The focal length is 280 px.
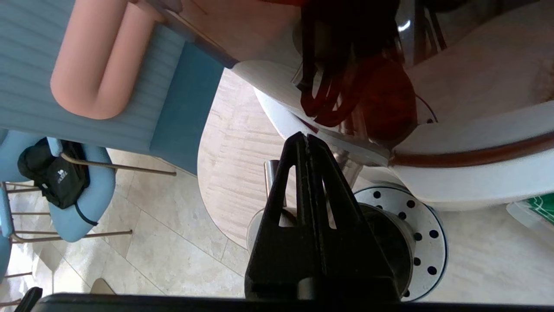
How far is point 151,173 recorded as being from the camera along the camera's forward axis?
1.81 metres

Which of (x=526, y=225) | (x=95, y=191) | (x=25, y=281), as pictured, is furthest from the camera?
(x=25, y=281)

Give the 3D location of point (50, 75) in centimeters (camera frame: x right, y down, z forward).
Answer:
(-68.6, -24.5, 83.1)

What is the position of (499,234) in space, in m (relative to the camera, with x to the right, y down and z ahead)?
(0.216, 0.076, 0.269)

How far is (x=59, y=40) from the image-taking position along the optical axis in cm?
82.1

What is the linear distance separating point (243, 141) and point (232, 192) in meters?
0.08

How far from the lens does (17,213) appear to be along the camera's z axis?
2464mm

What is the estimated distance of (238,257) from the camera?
137.3cm

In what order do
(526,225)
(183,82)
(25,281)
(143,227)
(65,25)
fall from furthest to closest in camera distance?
(25,281), (143,227), (183,82), (65,25), (526,225)

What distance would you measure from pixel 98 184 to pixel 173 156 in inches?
22.14

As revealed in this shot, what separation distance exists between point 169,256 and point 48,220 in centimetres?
137.5

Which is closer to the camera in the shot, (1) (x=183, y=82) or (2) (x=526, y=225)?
(2) (x=526, y=225)

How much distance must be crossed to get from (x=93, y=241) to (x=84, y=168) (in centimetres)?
102.8

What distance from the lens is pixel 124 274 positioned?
1808 mm

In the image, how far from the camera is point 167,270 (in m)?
1.61

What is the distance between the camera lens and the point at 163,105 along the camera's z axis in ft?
3.75

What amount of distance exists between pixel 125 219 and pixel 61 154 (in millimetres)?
785

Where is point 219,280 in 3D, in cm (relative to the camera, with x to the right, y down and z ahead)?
(-30.1, 63.0, 141.3)

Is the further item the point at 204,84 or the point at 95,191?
the point at 95,191

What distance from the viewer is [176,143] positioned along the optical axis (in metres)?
1.08

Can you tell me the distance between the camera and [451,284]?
0.28m

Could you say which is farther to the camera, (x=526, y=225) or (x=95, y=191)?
(x=95, y=191)

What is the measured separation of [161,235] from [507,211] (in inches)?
68.36
